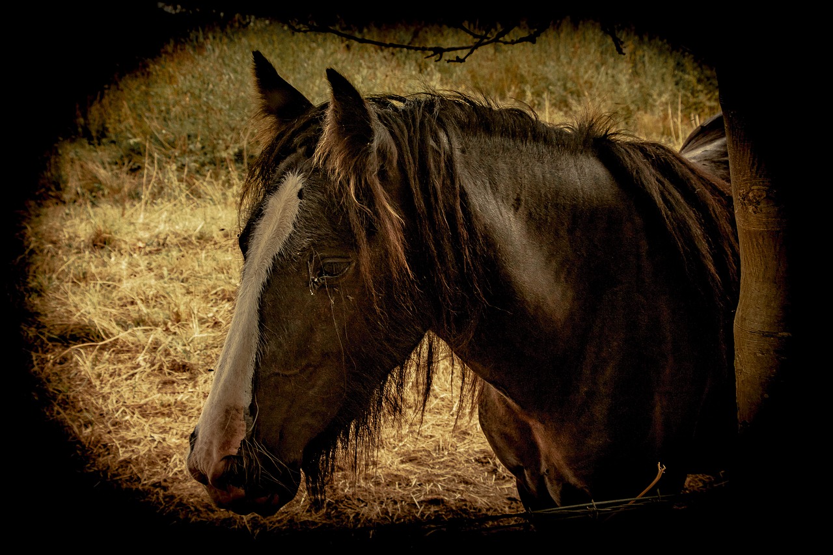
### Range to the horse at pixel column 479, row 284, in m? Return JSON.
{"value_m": 1.097}

